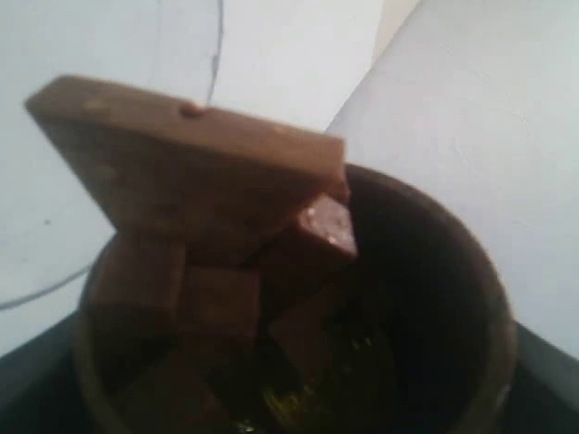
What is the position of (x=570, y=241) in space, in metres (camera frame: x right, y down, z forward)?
(0.452, 0.038, 0.749)

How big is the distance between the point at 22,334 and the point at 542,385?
33.9 centimetres

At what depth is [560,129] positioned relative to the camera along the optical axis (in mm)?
837

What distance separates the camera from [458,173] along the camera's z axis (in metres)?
0.812

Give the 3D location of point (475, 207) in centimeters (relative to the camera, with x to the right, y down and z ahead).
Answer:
(31.4, -1.6, 78.0)

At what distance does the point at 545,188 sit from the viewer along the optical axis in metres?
0.790

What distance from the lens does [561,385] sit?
0.221 feet

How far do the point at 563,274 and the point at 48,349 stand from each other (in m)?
0.809

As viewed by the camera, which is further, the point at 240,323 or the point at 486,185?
the point at 486,185

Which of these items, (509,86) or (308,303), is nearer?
(308,303)

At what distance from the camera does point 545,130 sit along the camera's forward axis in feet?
2.761

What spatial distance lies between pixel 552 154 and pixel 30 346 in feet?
2.976

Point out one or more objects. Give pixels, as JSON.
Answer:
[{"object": "brown wooden cup", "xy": [438, 266]}]

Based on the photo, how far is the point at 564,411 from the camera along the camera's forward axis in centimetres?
6.4

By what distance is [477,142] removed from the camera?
843mm

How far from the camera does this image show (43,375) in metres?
0.069

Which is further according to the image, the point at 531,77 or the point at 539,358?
the point at 531,77

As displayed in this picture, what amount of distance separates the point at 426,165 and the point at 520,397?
78.4 centimetres
